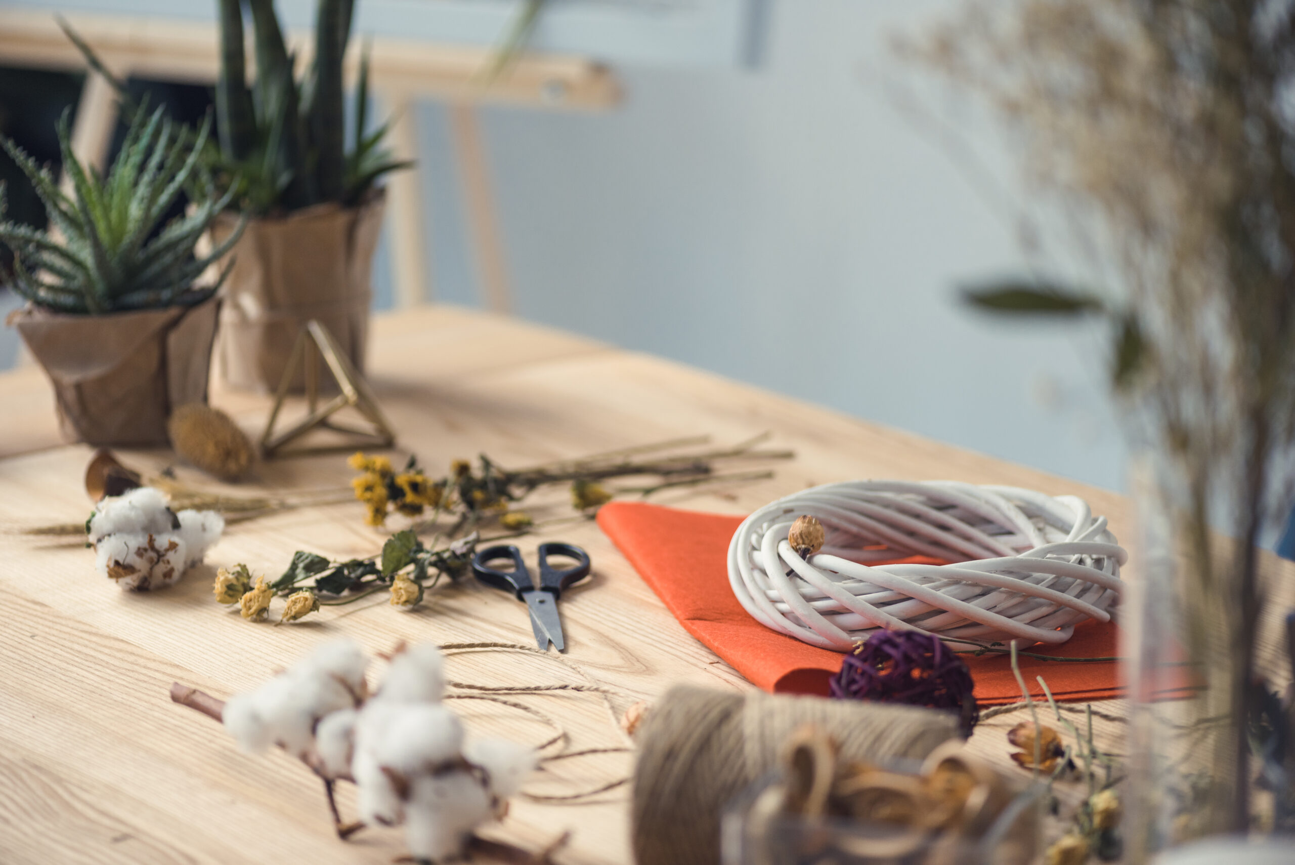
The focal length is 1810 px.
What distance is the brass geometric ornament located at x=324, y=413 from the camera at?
Approximately 4.5 ft.
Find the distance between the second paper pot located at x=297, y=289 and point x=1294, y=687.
Somewhere around 3.0 ft.
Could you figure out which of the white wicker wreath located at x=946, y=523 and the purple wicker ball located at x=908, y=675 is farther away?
The white wicker wreath lies farther out.
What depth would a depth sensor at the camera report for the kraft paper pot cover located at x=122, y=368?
It's 4.5 ft away.
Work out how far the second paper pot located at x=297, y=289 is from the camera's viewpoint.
I'd say 4.9 ft.
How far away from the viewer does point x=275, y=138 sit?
It's about 4.8 ft away.
